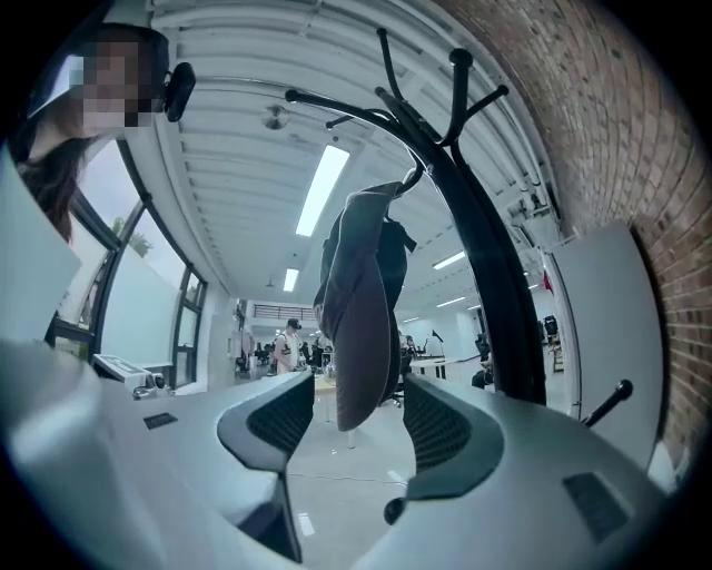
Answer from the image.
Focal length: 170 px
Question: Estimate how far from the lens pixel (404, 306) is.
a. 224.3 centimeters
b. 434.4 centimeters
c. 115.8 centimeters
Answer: b

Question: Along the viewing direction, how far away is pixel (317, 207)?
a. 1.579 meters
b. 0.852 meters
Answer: a

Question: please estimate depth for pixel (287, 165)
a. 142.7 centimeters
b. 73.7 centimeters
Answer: a

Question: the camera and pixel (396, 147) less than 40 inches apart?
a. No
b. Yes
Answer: a

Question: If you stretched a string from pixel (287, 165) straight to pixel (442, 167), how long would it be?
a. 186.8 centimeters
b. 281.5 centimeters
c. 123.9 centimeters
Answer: a

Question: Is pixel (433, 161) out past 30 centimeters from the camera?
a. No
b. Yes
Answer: a

